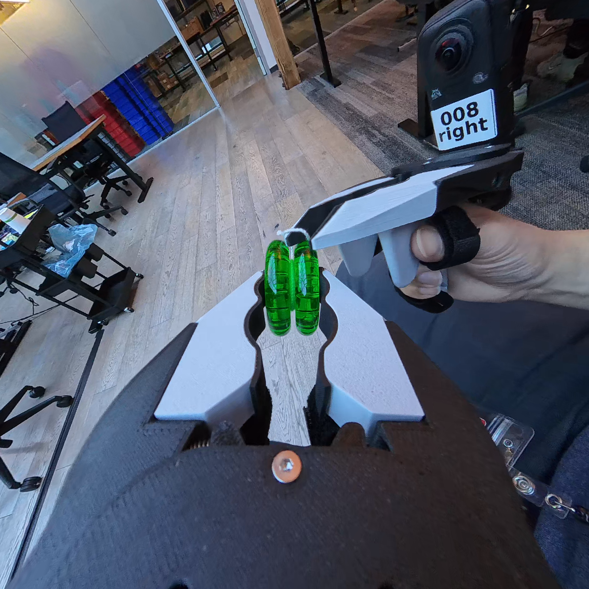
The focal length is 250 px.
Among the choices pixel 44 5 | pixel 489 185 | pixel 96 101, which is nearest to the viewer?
pixel 489 185

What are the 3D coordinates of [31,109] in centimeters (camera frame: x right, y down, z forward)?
(-391.6, -275.3, 367.4)

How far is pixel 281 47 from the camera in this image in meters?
2.750

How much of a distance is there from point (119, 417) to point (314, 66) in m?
4.344

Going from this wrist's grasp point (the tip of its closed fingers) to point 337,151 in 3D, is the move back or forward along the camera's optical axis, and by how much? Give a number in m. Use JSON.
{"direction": "forward", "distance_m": 1.642}

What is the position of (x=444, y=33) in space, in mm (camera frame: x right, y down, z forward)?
(89, -155, 147)

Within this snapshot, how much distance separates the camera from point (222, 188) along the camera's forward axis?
2.229 meters

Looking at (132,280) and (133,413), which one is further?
(132,280)

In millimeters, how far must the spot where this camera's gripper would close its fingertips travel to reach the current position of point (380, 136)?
1958

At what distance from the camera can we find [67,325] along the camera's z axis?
1.959 metres

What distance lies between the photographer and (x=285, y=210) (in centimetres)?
163.8

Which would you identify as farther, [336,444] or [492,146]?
[492,146]

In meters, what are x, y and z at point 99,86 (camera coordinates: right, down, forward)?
(-2.901, -3.097, 3.672)

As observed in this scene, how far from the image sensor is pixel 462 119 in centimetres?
17.0

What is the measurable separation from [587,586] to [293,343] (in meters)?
0.960

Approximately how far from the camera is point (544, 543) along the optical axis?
135 mm

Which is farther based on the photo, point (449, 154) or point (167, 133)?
point (167, 133)

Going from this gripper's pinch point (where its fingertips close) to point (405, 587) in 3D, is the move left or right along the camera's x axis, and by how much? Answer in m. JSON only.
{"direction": "right", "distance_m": 0.017}

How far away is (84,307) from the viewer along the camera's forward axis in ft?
6.568

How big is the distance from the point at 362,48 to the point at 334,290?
402.1 cm

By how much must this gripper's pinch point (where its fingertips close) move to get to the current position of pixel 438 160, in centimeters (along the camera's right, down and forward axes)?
(9.5, -7.3, 0.8)

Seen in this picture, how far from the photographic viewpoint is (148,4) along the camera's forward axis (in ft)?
10.482

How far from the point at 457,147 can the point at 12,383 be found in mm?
2830

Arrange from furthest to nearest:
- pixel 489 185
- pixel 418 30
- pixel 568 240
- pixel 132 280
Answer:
pixel 132 280 > pixel 418 30 > pixel 568 240 > pixel 489 185

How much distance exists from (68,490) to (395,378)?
0.080m

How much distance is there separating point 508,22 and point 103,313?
2.044 metres

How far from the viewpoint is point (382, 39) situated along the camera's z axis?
2765 millimetres
